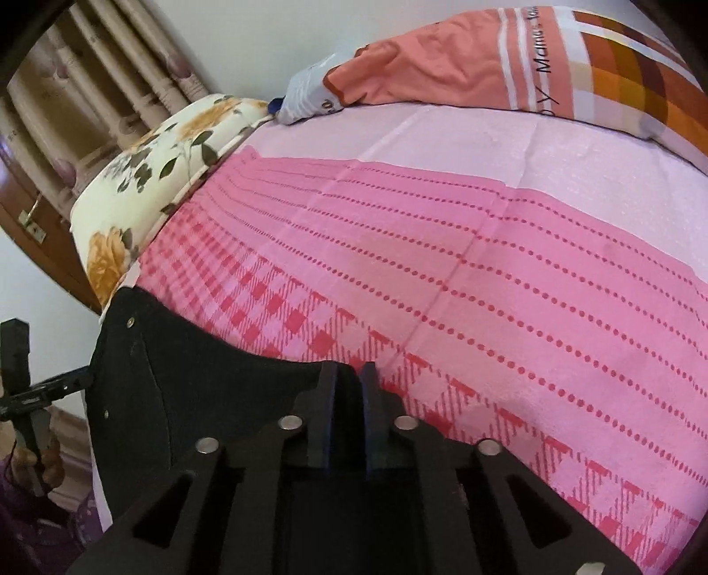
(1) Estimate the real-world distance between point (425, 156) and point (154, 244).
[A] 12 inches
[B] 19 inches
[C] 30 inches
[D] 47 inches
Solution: B
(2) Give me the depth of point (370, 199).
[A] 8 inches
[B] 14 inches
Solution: A
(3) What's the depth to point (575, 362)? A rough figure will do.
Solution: 3 inches
